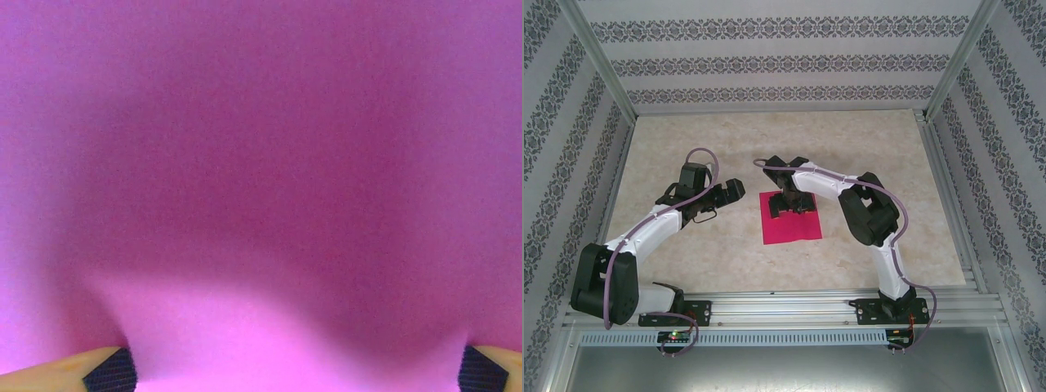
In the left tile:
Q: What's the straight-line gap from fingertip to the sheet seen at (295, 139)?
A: The gap is 57 millimetres.
